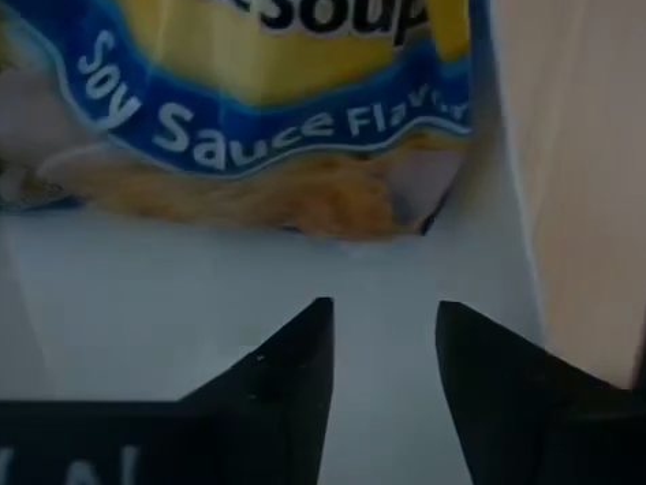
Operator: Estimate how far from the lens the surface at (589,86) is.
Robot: roughly 15.9 centimeters
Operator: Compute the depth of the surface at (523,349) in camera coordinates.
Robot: roughly 7.5 centimeters
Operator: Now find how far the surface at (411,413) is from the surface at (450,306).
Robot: roughly 7.3 centimeters
